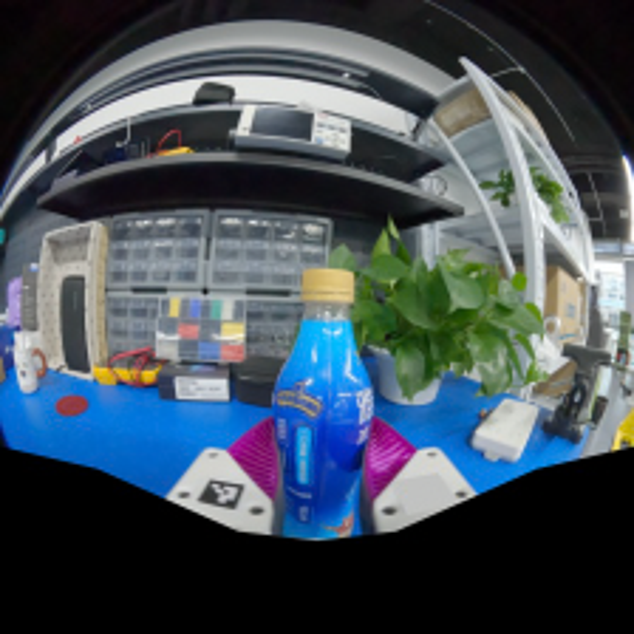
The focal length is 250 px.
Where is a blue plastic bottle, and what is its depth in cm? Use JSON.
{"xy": [321, 397], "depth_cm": 9.9}
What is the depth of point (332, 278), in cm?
10.8
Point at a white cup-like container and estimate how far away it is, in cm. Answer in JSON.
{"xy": [389, 386], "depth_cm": 46.8}
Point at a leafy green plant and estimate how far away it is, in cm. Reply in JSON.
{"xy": [459, 315], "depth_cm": 28.2}
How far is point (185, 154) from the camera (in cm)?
32.5
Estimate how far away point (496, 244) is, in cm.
85.5
